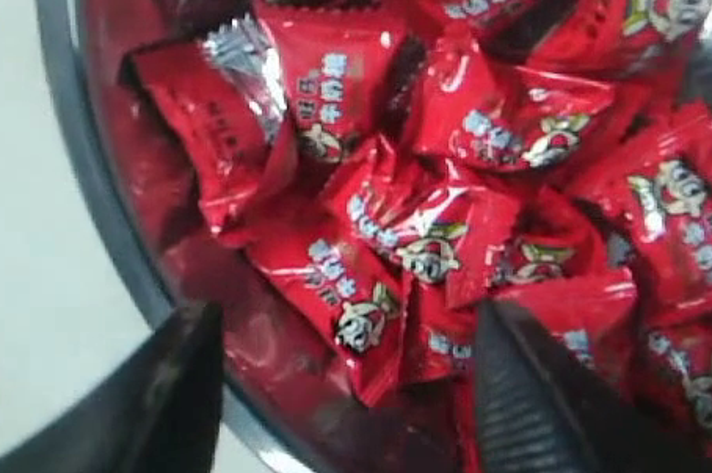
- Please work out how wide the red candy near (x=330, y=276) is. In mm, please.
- Around 19 mm, I'd say.
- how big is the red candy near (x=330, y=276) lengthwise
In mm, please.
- I'd put the red candy near (x=330, y=276) at 43 mm.
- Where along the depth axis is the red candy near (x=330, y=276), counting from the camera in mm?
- It's roughly 161 mm from the lens.
